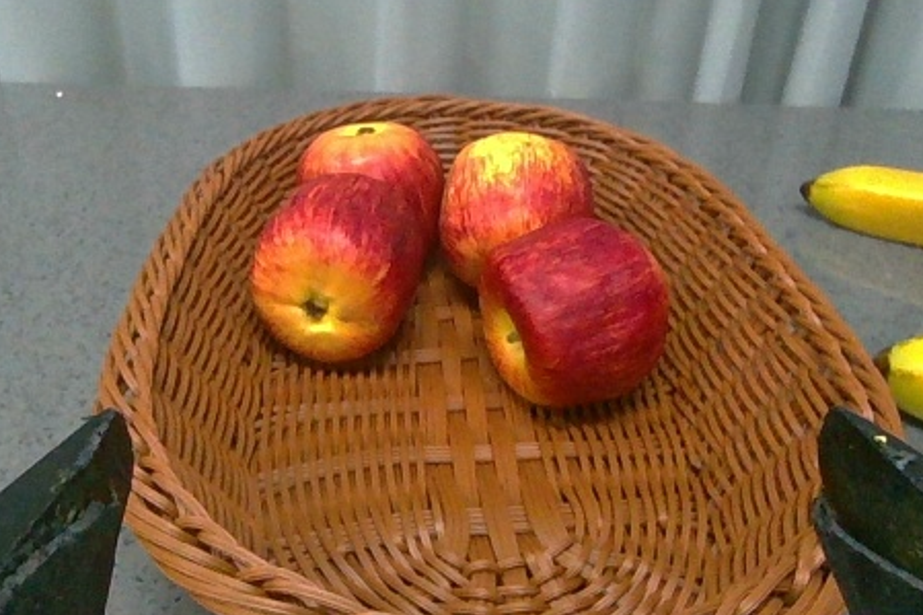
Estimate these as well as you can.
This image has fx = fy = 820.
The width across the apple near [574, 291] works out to 0.071 m.
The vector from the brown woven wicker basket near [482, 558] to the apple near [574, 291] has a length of 0.094 m.
